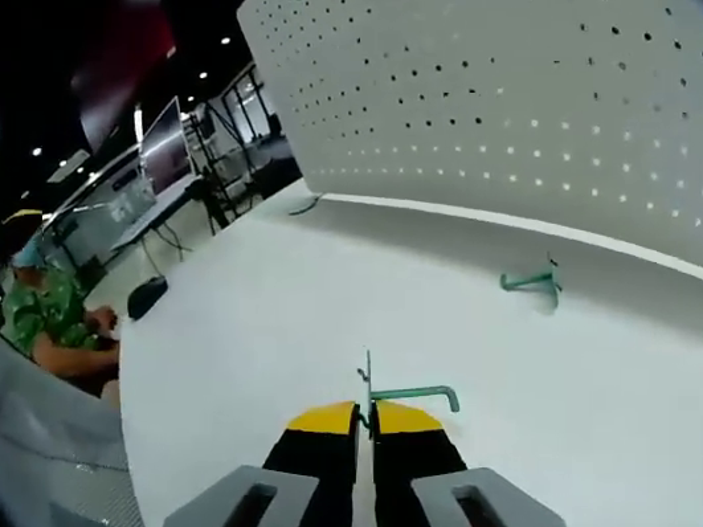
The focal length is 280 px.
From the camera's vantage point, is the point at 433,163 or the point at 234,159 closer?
the point at 433,163

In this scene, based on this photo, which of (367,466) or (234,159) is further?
(234,159)

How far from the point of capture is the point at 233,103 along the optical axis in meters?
5.160

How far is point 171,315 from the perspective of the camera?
333 mm

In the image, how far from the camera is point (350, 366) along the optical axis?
178 mm

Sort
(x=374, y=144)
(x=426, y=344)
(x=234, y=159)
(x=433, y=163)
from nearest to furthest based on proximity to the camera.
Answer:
(x=426, y=344), (x=433, y=163), (x=374, y=144), (x=234, y=159)

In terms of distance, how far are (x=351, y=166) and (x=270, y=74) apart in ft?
0.655

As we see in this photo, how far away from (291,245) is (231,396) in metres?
0.214

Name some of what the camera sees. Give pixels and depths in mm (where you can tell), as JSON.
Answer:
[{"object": "white table", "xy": [241, 327], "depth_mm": 254}, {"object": "white pegboard", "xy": [534, 90], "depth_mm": 144}, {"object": "hook", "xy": [416, 392]}]

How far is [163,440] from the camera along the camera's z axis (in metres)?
0.164

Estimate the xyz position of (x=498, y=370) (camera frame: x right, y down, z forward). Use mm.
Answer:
(84, 61, 136)

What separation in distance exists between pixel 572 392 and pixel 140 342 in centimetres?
47.3

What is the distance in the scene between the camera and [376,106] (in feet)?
0.864

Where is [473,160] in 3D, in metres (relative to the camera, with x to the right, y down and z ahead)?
(0.111, -0.095, 0.228)

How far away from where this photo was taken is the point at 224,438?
6.14 inches

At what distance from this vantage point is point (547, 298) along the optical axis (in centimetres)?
15.7

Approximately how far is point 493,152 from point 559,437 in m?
0.219

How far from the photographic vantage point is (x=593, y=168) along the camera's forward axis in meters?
0.143
